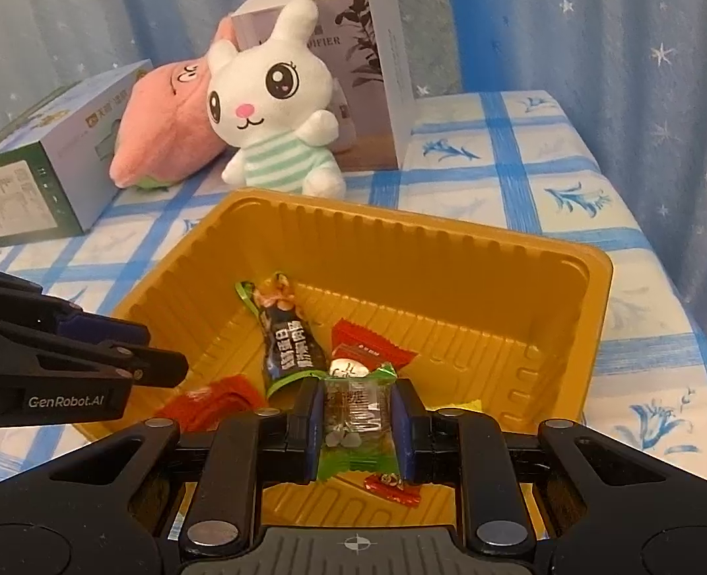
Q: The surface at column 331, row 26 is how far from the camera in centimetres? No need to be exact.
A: 39
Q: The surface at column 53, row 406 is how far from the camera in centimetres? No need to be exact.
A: 14
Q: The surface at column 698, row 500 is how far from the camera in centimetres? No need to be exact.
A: 6
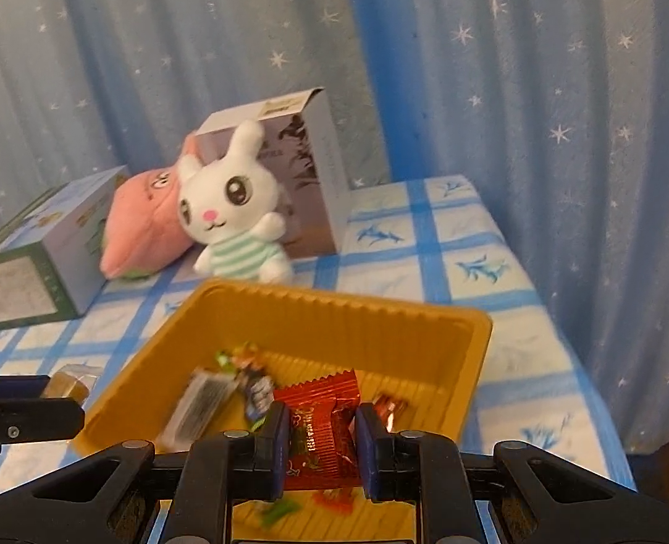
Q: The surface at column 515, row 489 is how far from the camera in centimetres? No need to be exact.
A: 7
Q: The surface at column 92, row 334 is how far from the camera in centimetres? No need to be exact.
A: 53
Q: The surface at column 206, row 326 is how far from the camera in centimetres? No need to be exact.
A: 43
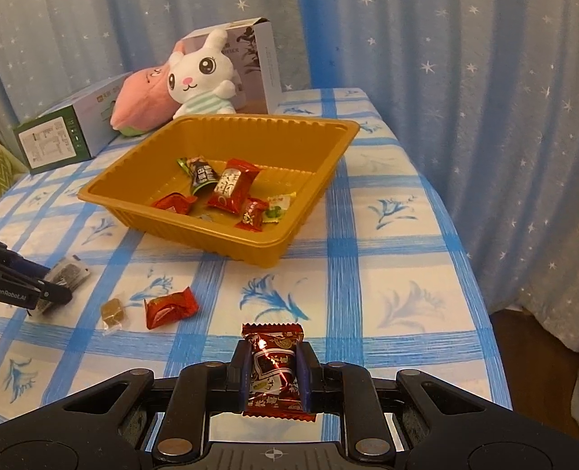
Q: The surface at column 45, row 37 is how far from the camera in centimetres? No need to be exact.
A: 80
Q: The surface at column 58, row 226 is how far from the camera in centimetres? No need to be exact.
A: 42
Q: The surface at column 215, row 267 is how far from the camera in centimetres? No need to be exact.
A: 31
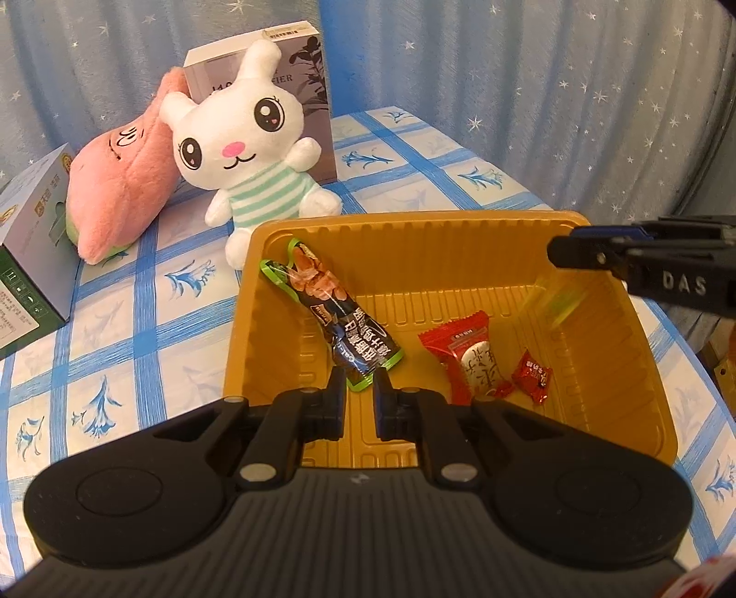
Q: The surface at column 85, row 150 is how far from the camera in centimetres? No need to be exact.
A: 28
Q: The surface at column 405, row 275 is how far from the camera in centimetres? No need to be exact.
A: 27
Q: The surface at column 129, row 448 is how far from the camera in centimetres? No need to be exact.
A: 6
